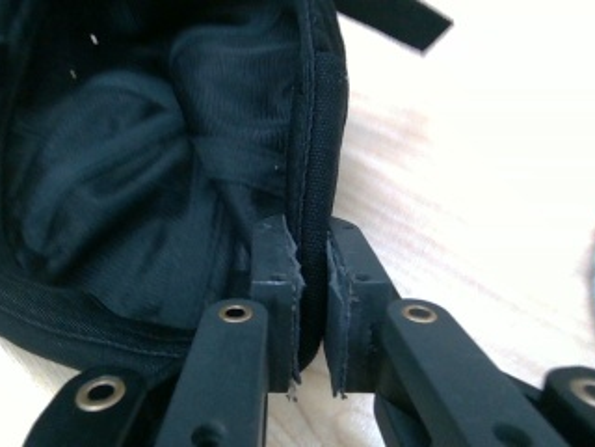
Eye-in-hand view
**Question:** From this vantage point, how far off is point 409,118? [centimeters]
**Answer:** That's 17.6 centimetres.

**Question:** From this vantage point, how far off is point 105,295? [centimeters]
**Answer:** That's 13.6 centimetres.

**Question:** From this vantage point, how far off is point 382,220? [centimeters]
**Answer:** That's 15.1 centimetres.

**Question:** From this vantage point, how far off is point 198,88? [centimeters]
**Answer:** That's 15.0 centimetres.

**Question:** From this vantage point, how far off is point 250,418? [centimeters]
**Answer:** That's 4.9 centimetres.

